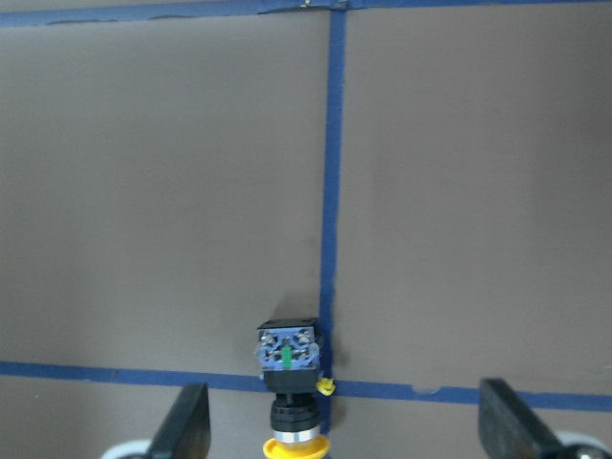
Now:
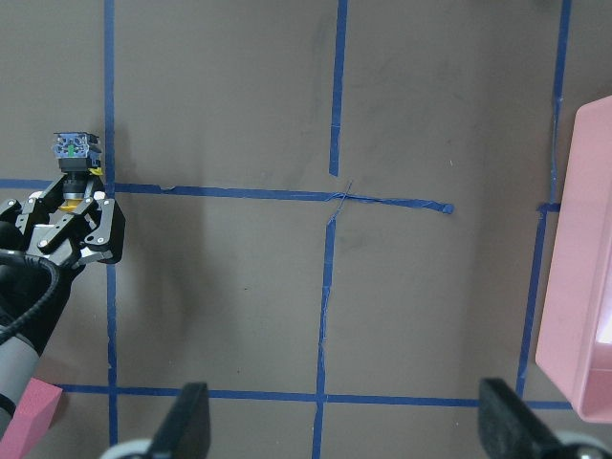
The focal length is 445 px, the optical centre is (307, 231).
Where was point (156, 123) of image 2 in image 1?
[408, 279]
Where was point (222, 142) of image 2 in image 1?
[529, 309]
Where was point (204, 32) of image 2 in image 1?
[497, 122]
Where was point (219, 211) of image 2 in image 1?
hidden
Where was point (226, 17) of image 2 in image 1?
[537, 94]
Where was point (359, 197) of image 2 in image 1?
out of view
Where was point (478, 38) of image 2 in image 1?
out of view
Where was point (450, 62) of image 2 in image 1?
out of view
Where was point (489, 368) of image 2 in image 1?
out of view
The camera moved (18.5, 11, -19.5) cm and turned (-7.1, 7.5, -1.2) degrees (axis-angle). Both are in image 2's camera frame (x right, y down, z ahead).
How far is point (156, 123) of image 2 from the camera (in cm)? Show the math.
Match in image 1: (408, 279)
Lens distortion: small
With the camera's turn undone = (408, 279) rotated by (7.1, -7.5, 1.2) degrees = (347, 225)
Parallax in x = 347 − 156 = 191 px
Pixels from centre = 347 − 307 = 40 px
Depth = (focal length × move right − pixels from centre × move ahead) ÷ parallax = (445 × 18.5 − 40 × (-19.5)) ÷ 191 = (8232.5 − (-780)) ÷ 191 = 9012.5 ÷ 191 = 47.2 cm
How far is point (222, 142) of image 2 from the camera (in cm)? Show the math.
Match in image 1: (529, 309)
Lens distortion: small
With the camera's turn undone = (529, 309) rotated by (7.1, -7.5, 1.2) degrees = (457, 254)
Parallax in x = 457 − 222 = 235 px
Pixels from centre = 457 − 307 = 150 px
Depth = (focal length × move right − pixels from centre × move ahead) ÷ parallax = (445 × 18.5 − 150 × (-19.5)) ÷ 235 = (8232.5 − (-2925)) ÷ 235 = 11157.5 ÷ 235 = 47.5 cm
